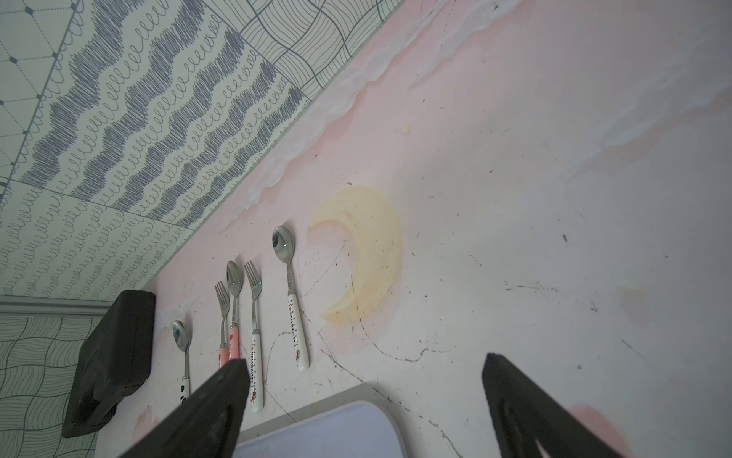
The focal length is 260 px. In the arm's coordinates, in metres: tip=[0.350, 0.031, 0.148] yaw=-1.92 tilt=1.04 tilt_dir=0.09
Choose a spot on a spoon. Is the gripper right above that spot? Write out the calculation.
Spoon: at (283, 244)
Going straight down, the gripper lands at: (467, 361)
Gap right in the image ≈ -0.217 m
Gap up in the image ≈ 0.129 m
Image right, in the arm's axes = (cos(yaw), sin(yaw)) = (cos(-1.92), sin(-1.92)) = (-0.342, -0.940)
Image up, in the arm's axes = (-sin(yaw), cos(yaw)) = (0.940, -0.342)
Move = gap right · image right + gap up · image up = -0.217 · (-0.342, -0.940) + 0.129 · (0.940, -0.342) = (0.195, 0.160) m
New position = tip + move = (0.350, 0.031) + (0.195, 0.160) = (0.545, 0.191) m
Distance to move = √(0.195² + 0.160²) = 0.252 m
Lined up (within 0.02 m)? 0.252 ≥ 0.02, so no
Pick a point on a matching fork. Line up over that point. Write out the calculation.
Matching fork: at (255, 280)
Going straight down, the gripper lands at: (467, 361)
Gap right in the image ≈ -0.293 m
Gap up in the image ≈ 0.095 m
Image right, in the arm's axes = (cos(yaw), sin(yaw)) = (cos(-1.92), sin(-1.92)) = (-0.342, -0.940)
Image up, in the arm's axes = (-sin(yaw), cos(yaw)) = (0.940, -0.342)
Move = gap right · image right + gap up · image up = -0.293 · (-0.342, -0.940) + 0.095 · (0.940, -0.342) = (0.190, 0.243) m
New position = tip + move = (0.350, 0.031) + (0.190, 0.243) = (0.540, 0.274) m
Distance to move = √(0.190² + 0.243²) = 0.308 m
Lined up already (within 0.02 m)? 0.308 ≥ 0.02, so no
